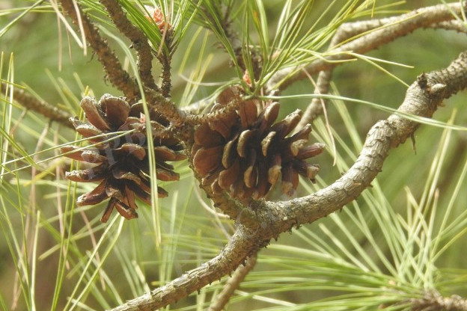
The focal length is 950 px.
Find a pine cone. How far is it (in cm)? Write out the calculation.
Location: (253, 150)
Edge pixels: (191, 149), (322, 150)
Size in pixels = sqrt((322 - 191)**2 + (150 - 149)**2) = 131 px
True size ~ 5.9 cm
Depth = focal length * true size / size in pixels = 950 * 5.9 / 131 = 42.8 cm
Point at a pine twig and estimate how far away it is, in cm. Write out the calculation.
Location: (166, 75)
Edge pixels: (166, 42), (166, 96)
Size in pixels = 96 - 42 = 54 px
True size ~ 2.4 cm
Depth = focal length * true size / size in pixels = 950 * 2.4 / 54 = 42.2 cm
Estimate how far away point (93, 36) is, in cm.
37.9
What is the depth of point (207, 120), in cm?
40.9
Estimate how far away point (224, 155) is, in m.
0.423
